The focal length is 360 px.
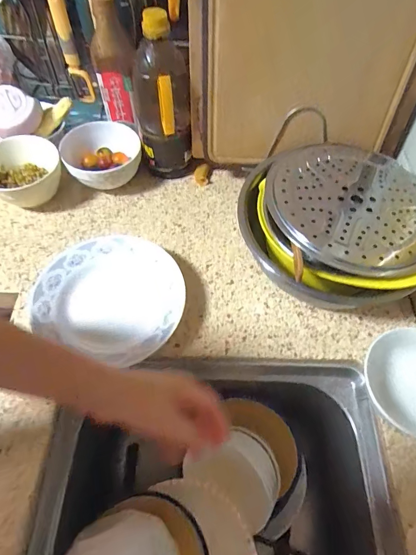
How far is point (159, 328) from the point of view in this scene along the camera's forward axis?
0.484 metres

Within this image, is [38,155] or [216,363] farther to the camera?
[38,155]

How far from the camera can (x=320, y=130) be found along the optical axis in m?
0.570

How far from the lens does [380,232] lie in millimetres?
457

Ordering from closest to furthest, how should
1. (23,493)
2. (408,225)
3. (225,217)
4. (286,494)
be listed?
(23,493)
(408,225)
(286,494)
(225,217)

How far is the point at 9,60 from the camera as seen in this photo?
67.8 cm

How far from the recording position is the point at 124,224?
61.7 cm

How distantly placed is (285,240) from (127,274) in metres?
0.235

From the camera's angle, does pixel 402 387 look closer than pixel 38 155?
Yes

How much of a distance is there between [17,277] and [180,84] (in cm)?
38.8

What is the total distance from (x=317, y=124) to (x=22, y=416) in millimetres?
584

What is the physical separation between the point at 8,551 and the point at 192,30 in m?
0.661

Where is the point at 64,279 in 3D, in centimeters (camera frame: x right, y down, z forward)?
(-20.3, 0.5, 52.9)

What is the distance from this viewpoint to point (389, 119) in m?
0.564

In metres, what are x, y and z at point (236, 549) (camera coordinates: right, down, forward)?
(0.037, 0.344, 0.447)

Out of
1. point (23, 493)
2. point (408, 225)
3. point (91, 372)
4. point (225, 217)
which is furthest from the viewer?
point (225, 217)

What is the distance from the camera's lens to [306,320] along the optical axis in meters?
0.521

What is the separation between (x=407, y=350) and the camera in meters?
0.443

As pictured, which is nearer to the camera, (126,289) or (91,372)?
(91,372)

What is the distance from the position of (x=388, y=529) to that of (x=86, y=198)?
640 mm

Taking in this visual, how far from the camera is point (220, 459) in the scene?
20.20 inches

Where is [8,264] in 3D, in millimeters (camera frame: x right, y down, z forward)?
(-304, -19, 573)

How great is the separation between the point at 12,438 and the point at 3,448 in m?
0.014
